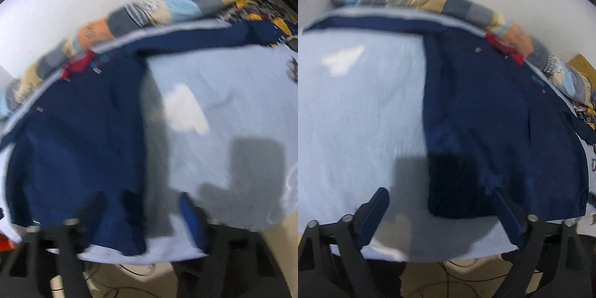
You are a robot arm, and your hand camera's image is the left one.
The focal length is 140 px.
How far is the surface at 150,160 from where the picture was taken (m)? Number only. 0.167
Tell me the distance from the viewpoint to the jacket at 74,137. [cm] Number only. 20.5
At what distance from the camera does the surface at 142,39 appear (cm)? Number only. 33.4
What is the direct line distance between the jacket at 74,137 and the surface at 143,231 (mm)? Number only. 174
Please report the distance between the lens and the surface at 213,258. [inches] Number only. 1.8
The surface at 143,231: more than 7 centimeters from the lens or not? yes
